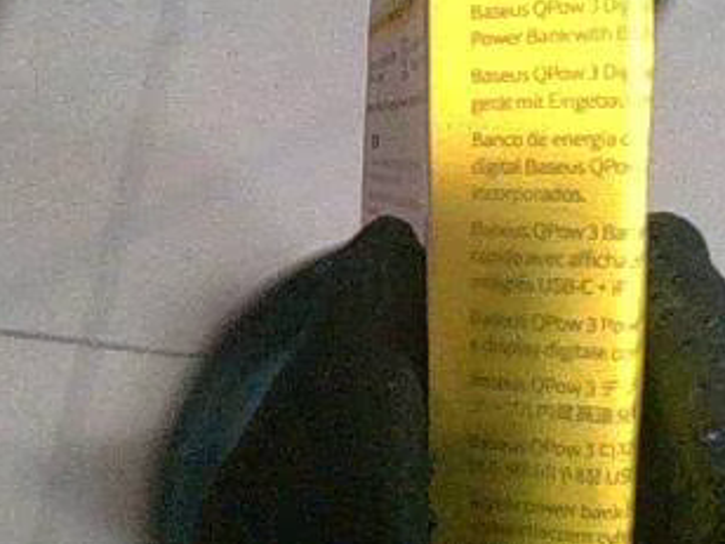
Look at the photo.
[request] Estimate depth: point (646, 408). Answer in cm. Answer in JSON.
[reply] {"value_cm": 7.0}
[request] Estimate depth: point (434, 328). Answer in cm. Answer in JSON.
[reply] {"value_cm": 7.2}
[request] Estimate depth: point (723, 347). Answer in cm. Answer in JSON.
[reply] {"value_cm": 6.7}
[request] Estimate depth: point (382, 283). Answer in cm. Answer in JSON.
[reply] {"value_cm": 7.9}
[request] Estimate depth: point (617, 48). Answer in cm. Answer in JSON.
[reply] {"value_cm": 6.6}
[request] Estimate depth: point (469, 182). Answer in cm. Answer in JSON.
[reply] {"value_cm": 7.0}
